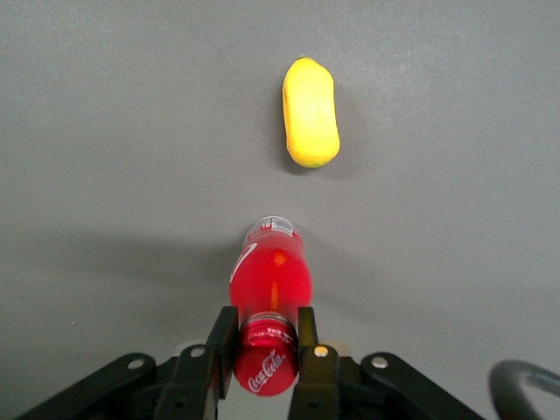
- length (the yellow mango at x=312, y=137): 3.4 inches.
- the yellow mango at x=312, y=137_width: 1.5 inches.
